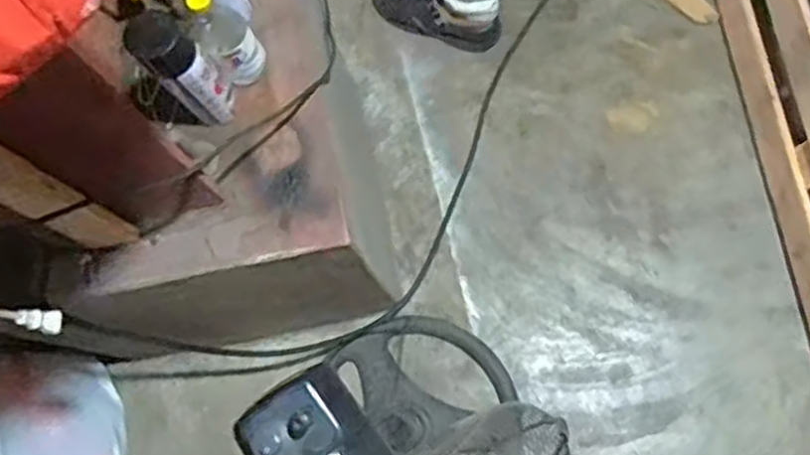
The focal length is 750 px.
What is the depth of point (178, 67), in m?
0.91
